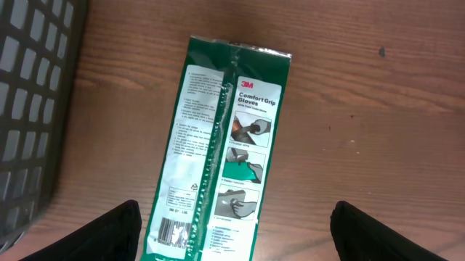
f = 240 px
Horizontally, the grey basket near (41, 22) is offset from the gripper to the left.
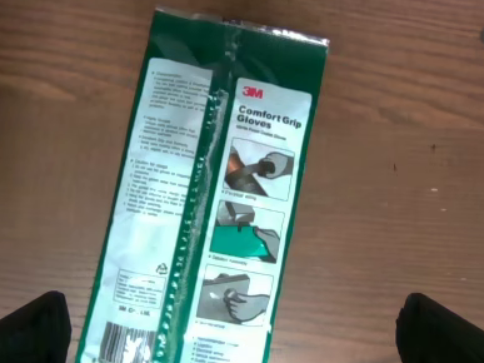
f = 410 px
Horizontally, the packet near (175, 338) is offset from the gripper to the left.
